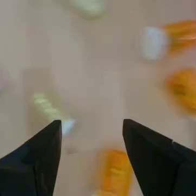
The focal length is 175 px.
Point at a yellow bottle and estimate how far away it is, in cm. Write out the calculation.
Pixel: (50, 111)
Edges: (34, 94), (71, 130)
Apparent size = √((71 - 34)² + (130 - 94)²) = 52 px
Physical size ≈ 7.4 cm
Distance = focal length × physical size / apparent size = 175 × 7.4 / 52 = 24.9 cm
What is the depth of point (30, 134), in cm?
25.5
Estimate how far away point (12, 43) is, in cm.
25.1
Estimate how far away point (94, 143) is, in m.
0.260
